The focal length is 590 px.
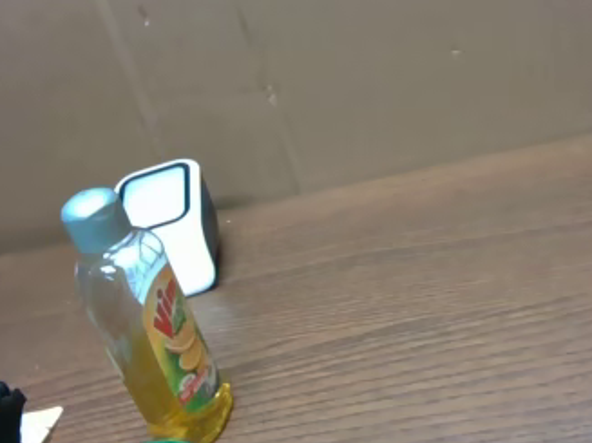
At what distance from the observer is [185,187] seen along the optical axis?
1.827ft

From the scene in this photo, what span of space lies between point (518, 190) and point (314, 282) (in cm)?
20.4

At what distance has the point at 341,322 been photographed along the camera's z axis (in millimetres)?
429

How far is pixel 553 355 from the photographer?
337 mm

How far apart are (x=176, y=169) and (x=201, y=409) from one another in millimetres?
280

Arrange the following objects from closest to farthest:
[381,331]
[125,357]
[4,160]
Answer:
[125,357]
[381,331]
[4,160]

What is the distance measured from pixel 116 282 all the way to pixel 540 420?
234 mm

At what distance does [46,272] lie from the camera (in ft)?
2.250

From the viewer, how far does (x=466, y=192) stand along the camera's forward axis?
0.546 metres

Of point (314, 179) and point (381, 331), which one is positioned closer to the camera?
point (381, 331)

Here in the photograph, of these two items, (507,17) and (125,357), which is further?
(507,17)

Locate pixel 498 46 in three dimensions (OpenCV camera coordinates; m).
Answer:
(0.195, -0.169, 0.547)

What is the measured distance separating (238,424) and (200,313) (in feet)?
0.476

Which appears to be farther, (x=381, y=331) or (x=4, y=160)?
(x=4, y=160)

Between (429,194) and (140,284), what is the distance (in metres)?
0.329

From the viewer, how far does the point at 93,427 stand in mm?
413

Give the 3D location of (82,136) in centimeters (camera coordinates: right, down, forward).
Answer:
(-24.1, -9.7, 67.6)

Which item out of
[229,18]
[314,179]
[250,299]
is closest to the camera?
[250,299]

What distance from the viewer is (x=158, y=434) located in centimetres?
36.0

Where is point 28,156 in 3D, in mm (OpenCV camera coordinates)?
(-313, -77, 703)

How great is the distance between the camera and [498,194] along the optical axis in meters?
0.523

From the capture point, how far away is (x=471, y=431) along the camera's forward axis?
0.311 metres

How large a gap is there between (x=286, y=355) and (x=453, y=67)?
12.96 inches
